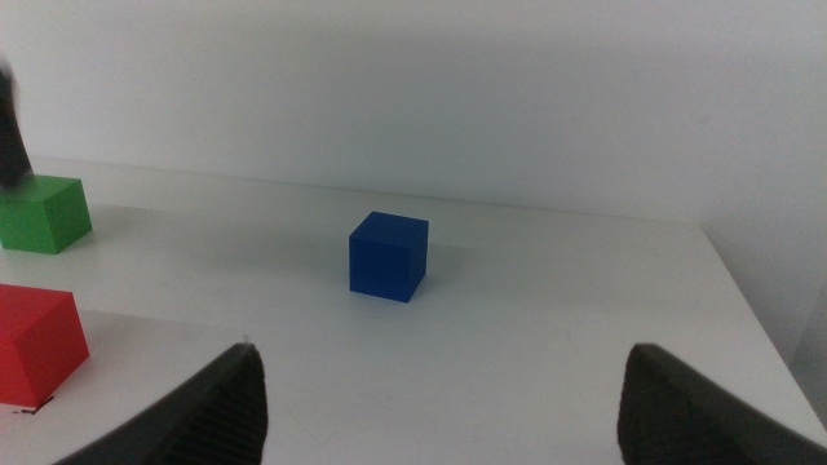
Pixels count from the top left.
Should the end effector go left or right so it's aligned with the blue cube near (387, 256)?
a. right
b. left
b
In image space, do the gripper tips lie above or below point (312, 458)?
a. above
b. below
a
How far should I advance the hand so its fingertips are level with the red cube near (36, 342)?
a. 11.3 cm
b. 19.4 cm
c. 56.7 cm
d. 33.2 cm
b
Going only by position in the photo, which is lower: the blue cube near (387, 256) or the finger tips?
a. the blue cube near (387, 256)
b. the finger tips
b
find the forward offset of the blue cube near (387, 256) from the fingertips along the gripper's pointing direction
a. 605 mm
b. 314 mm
b
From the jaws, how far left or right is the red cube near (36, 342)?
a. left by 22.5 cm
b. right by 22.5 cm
a
